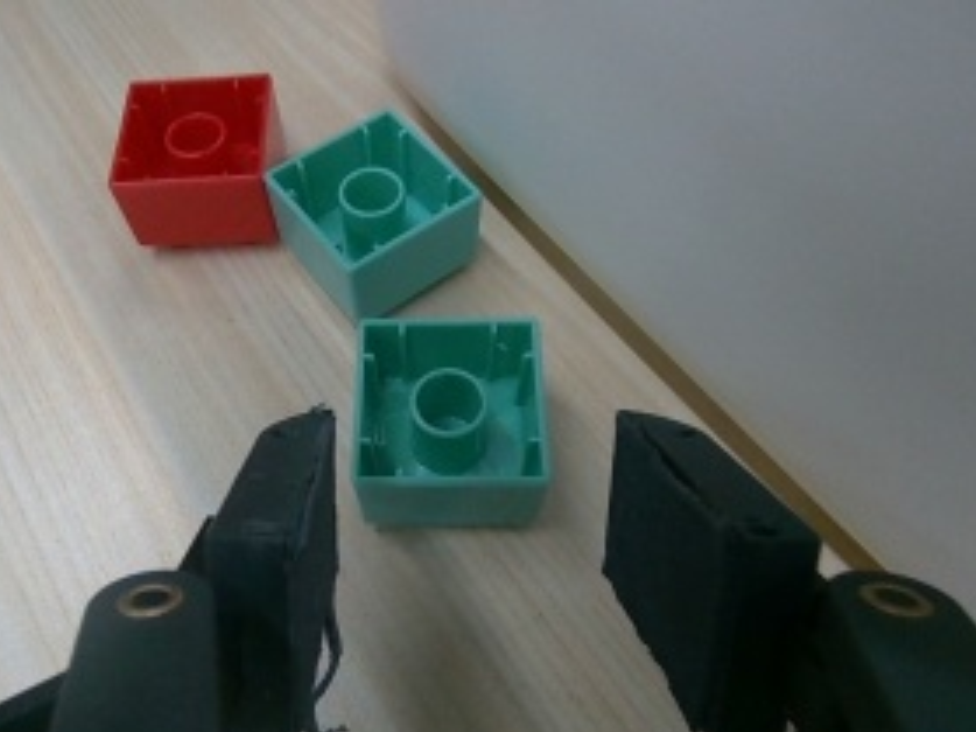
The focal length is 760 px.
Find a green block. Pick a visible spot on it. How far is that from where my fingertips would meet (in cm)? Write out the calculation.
Where the fingertips would meet: at (467, 463), depth ≈ 11.2 cm
Green block: at (449, 411), depth ≈ 13.7 cm
Ahead = object depth − fingertip depth = 13.7 − 11.2 = 2.5 cm
Right of the fingertips ≈ -0.1 cm
Down from the fingertips ≈ -0.8 cm
Total distance = √(ahead² + right² + down²) = √(2.5² + (-0.1)² + (-0.8)²) = 2.6 cm
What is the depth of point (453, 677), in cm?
12.7
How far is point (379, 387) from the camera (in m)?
0.14
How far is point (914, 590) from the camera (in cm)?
6.9
